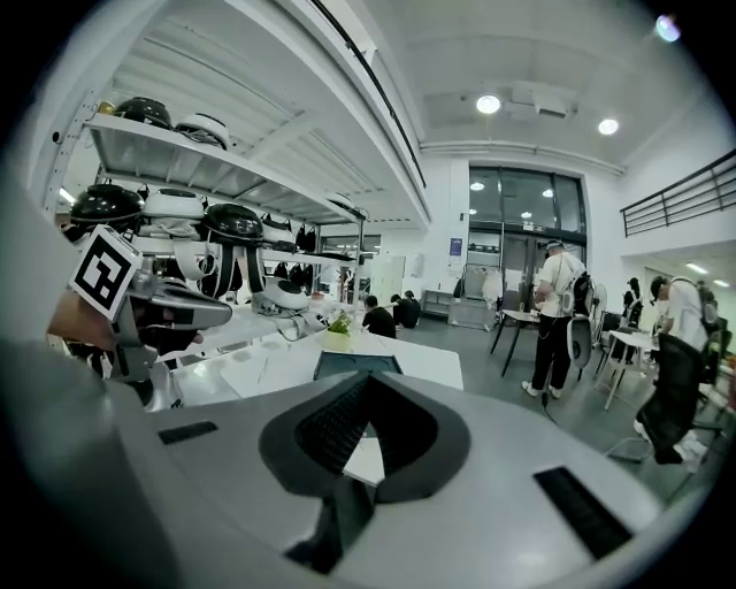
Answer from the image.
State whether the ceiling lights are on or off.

Switched on

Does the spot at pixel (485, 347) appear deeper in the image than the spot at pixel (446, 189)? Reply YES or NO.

NO.

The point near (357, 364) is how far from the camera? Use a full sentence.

The point near (357, 364) lies at roughly 0.50 m from the camera.

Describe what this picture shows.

A fisheye view from a gripper shows a bright, high-ceilinged workspace with shelves of black and white headgear on the left, a white table in the middle, and people standing at tables on the right.

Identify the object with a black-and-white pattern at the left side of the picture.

It is a square black-and-white fiducial marker tag.

